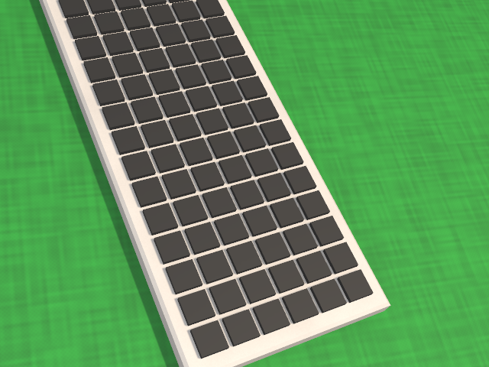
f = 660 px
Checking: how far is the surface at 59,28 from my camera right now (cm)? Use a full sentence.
The z-distance from the camera to the surface at 59,28 is 44.3 cm.

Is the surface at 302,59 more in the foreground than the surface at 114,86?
No.

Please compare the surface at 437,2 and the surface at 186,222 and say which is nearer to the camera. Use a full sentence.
Between the surface at 437,2 and the surface at 186,222, the one that comes first in depth is the surface at 186,222.

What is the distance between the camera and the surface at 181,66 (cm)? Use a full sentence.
As far as I can tell, the surface at 181,66 is 45.1 cm from the camera.

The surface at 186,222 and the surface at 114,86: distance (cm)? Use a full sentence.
A straight line from the surface at 186,222 to the surface at 114,86 would be 10.5 cm long.

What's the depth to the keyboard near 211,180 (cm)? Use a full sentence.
The keyboard near 211,180 has a depth from the camera of 40.6 cm.

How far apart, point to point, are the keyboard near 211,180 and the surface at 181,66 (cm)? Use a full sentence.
The Euclidean distance from the keyboard near 211,180 to the surface at 181,66 measures 9.2 cm.

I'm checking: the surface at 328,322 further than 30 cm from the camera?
Yes.

